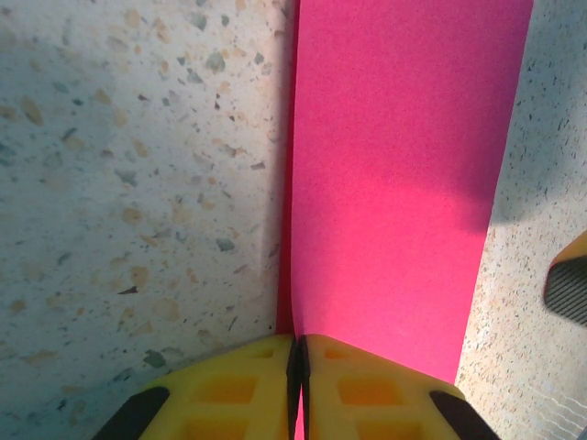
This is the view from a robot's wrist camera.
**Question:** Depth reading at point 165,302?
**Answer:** 6.9 centimetres

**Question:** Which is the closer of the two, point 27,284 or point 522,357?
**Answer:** Point 27,284

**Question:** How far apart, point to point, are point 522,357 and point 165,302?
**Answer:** 23.1 centimetres

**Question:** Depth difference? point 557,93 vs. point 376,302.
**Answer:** 4.7 centimetres

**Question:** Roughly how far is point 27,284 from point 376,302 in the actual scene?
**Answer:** 8.8 centimetres

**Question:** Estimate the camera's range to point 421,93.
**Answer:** 10.1 centimetres

